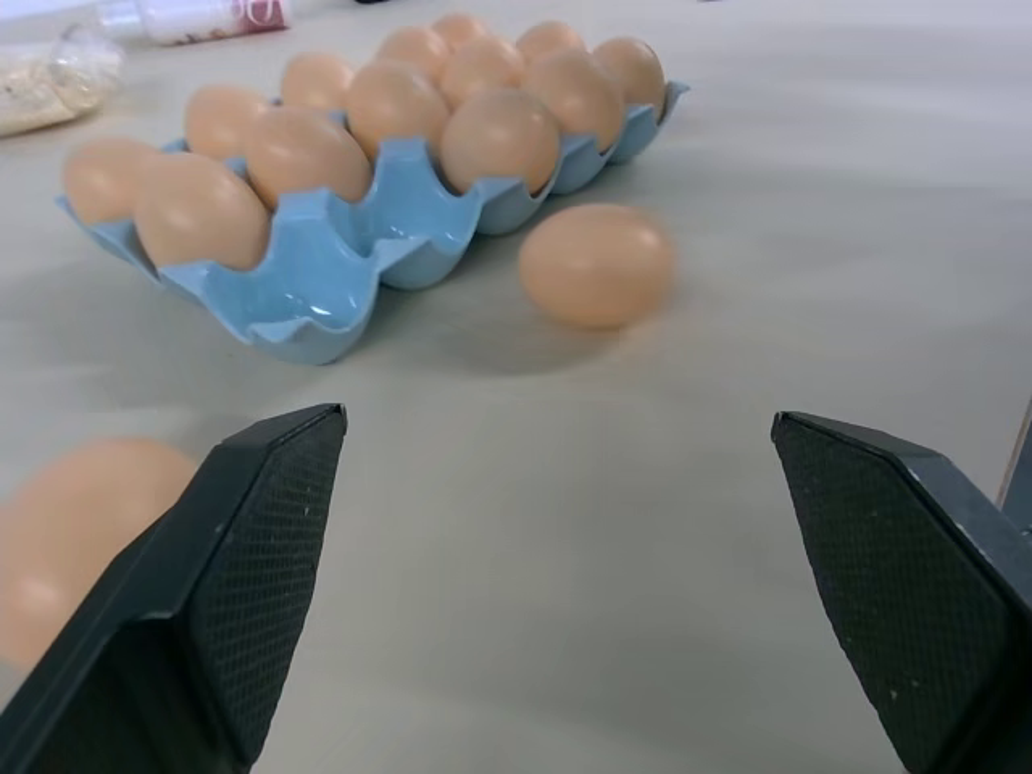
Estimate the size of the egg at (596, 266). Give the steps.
Actual size ~ 4.8 cm
Edges: (520, 266), (674, 266)
Apparent size = 674 - 520 = 154 px
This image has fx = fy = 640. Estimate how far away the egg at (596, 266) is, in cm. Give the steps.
Depth = focal length * actual size / apparent size = 640 * 4.8 / 154 = 19.9 cm
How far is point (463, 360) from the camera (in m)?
0.203
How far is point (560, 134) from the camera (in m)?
0.249
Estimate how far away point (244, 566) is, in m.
0.066
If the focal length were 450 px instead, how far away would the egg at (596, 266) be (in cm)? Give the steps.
Depth = focal length * actual size / apparent size = 450 * 4.8 / 154 = 14.0 cm
